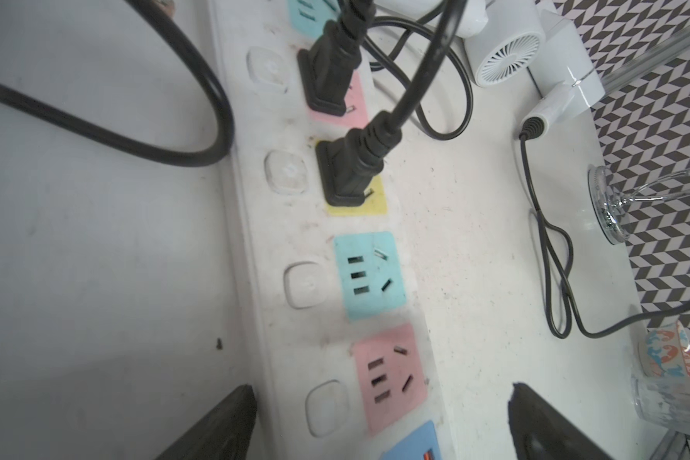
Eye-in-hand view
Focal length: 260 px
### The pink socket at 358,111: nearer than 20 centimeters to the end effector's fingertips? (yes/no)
Yes

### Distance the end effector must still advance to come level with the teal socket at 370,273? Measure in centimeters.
4.3 centimeters

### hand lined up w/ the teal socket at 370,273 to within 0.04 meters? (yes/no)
Yes

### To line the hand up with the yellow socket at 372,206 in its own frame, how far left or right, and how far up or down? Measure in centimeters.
Right by 0.3 centimeters, up by 4.4 centimeters

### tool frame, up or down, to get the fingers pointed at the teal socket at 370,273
Up

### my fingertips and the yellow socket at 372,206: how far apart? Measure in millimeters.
79 millimeters

